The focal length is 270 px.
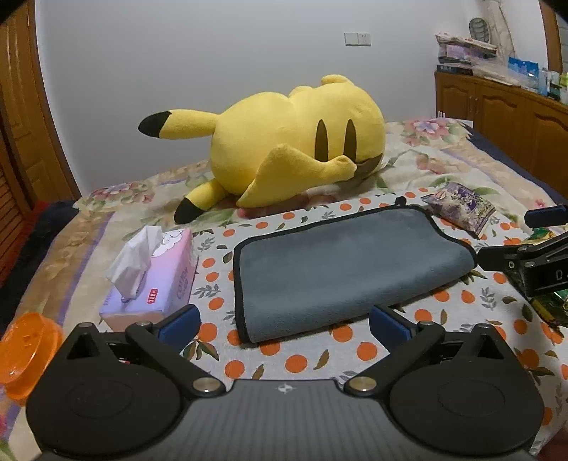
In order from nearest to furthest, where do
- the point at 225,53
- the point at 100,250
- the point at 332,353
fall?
the point at 332,353, the point at 100,250, the point at 225,53

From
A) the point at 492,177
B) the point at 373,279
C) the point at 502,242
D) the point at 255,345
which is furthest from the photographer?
the point at 492,177

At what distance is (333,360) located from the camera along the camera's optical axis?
0.236m

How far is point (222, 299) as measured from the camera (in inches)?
12.74

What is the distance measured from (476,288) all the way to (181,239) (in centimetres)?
39.4

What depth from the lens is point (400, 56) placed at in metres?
1.286

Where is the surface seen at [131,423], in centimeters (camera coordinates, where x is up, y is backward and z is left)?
(-3.8, -4.0, 3.3)

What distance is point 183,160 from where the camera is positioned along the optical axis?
1501 mm

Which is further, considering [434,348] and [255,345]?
[255,345]

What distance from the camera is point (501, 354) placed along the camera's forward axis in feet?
0.207

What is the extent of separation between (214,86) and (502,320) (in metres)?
1.599

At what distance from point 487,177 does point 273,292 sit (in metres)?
0.623

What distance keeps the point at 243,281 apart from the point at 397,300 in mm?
186

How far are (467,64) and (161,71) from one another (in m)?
1.855

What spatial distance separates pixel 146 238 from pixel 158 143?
1404 millimetres

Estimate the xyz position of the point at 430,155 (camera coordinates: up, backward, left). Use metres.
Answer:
(0.264, -0.659, -0.418)

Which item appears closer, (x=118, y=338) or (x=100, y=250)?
(x=118, y=338)

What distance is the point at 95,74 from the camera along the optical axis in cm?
101.6

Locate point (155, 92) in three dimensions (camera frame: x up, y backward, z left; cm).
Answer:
(89.6, -120.9, 76.5)

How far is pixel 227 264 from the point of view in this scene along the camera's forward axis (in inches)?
14.90

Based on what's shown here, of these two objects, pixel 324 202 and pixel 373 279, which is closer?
pixel 373 279

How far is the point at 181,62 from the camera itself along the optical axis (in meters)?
1.143

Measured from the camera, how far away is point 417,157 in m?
0.650
